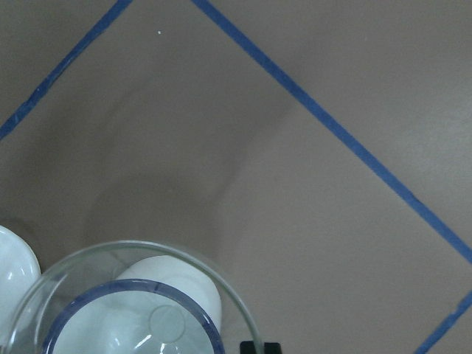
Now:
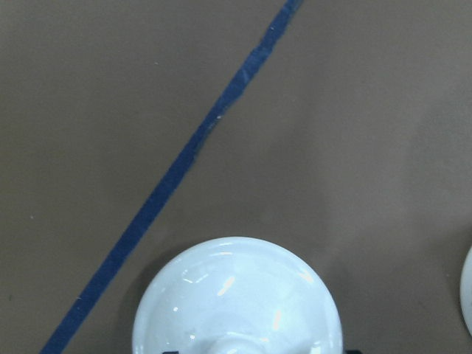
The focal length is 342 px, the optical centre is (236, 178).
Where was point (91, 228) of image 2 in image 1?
out of view
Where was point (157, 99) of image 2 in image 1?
out of view
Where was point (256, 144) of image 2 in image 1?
[14, 165]
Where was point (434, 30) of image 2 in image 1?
[141, 106]
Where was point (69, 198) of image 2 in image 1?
out of view
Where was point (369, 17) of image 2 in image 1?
[99, 92]
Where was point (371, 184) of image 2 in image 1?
[84, 200]
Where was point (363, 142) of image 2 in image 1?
[83, 173]
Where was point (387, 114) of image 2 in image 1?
[101, 157]
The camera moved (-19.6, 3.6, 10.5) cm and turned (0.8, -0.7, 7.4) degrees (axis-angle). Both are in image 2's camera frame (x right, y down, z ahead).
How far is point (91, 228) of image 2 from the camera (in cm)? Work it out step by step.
Match in image 1: out of view, so can't triangulate
Estimated depth ≈ 18.7 cm
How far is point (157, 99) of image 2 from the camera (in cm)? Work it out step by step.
Match in image 1: out of view, so can't triangulate
Estimated depth ≈ 19.0 cm
